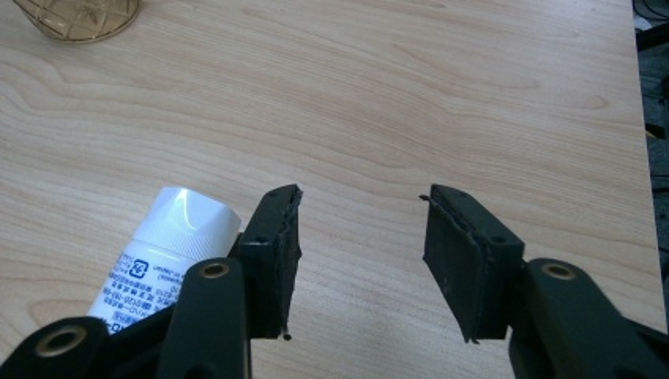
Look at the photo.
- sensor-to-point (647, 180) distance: 18.6 centimetres
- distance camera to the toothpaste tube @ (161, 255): 12.3 centimetres
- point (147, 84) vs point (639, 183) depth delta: 3.1 centimetres
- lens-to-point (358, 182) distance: 18.4 centimetres
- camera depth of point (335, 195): 18.0 centimetres
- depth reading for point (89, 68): 22.3 centimetres
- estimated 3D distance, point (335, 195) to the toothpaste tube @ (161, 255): 8.7 centimetres
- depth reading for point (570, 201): 18.0 centimetres
